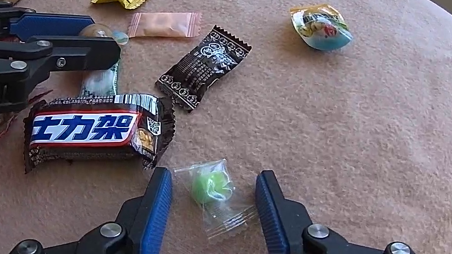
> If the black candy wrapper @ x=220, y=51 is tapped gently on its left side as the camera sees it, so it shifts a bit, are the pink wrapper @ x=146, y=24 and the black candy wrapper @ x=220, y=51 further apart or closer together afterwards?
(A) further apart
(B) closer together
A
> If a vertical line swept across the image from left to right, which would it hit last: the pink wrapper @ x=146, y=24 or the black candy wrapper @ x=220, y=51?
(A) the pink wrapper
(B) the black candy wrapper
B
